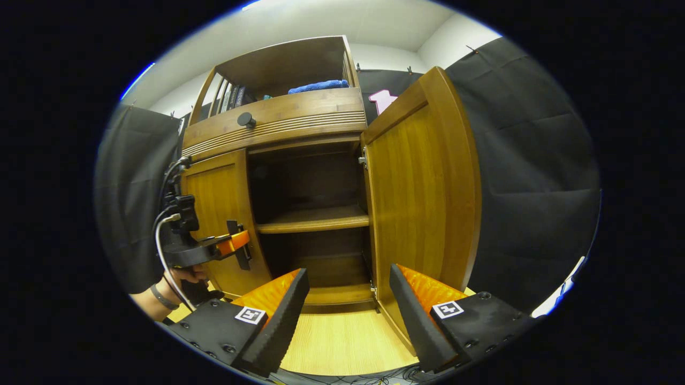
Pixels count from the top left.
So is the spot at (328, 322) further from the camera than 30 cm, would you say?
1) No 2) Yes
2
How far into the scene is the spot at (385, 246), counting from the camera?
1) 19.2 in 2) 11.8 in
2
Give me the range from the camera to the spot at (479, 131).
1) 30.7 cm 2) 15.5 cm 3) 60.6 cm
3
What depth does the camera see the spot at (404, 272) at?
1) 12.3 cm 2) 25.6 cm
1
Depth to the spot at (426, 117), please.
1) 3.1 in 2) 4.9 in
2
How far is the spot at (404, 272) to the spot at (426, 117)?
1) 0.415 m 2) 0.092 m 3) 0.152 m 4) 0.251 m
3
